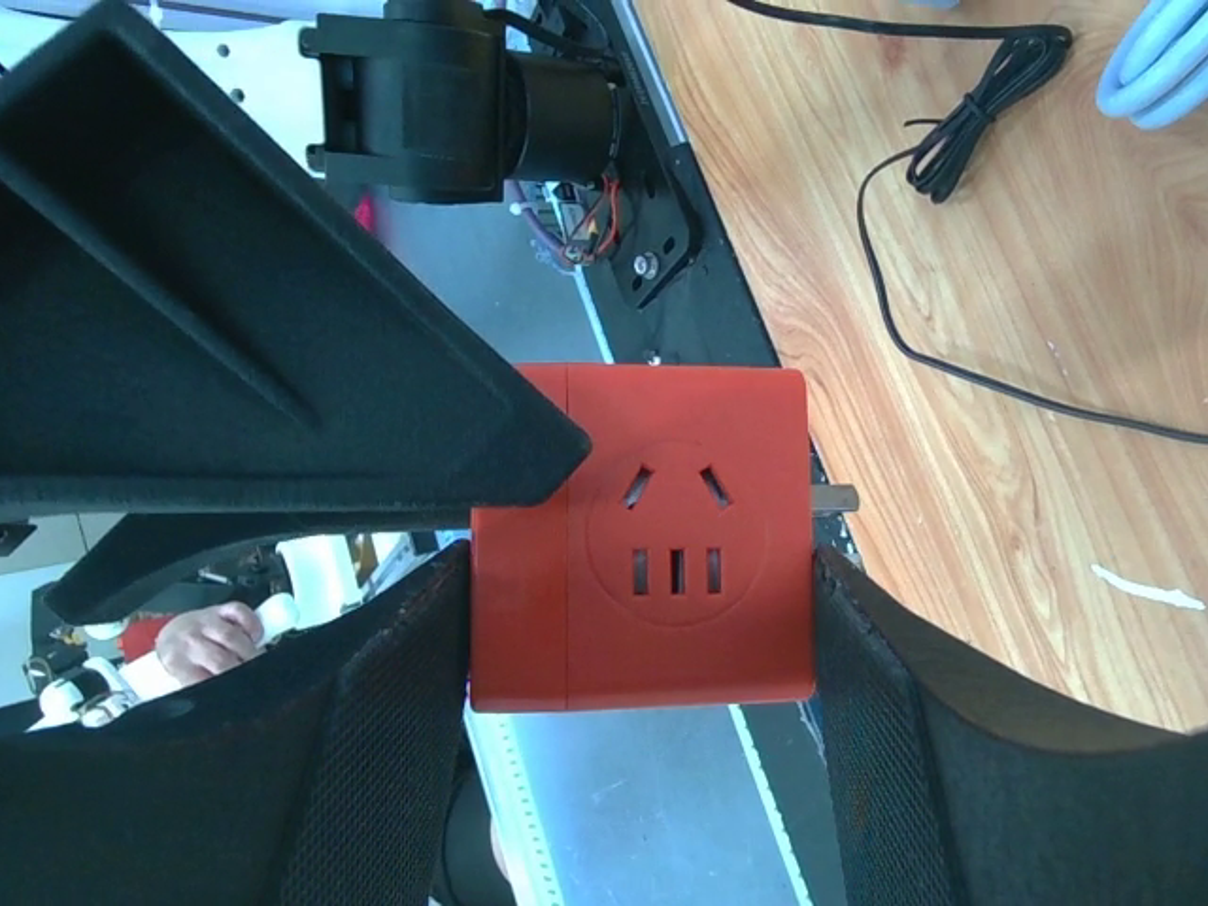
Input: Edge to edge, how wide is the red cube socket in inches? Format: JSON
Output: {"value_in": 2.1}
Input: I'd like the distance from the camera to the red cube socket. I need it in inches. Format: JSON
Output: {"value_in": 5.0}
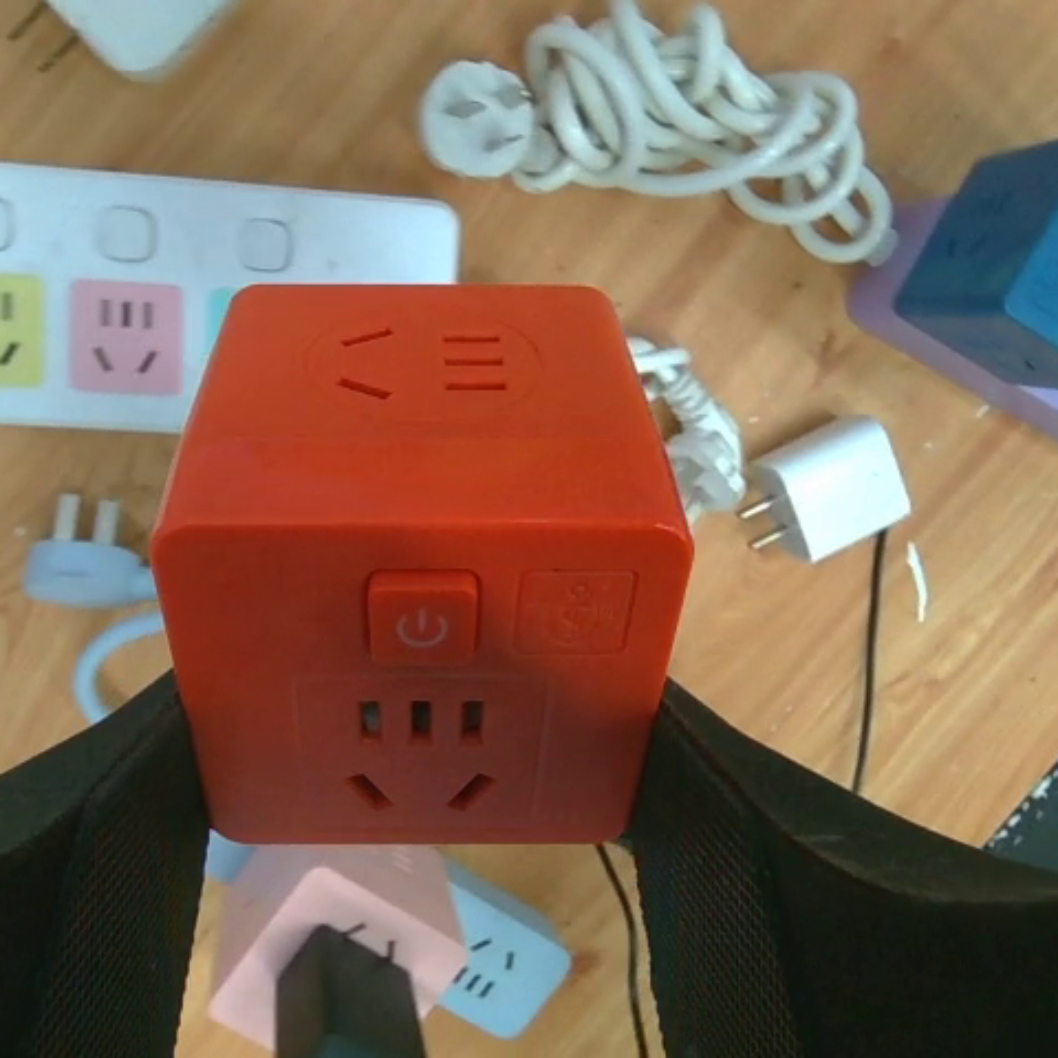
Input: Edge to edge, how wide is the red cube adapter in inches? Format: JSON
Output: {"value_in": 2.2}
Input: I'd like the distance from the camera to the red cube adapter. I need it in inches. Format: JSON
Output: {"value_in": 3.9}
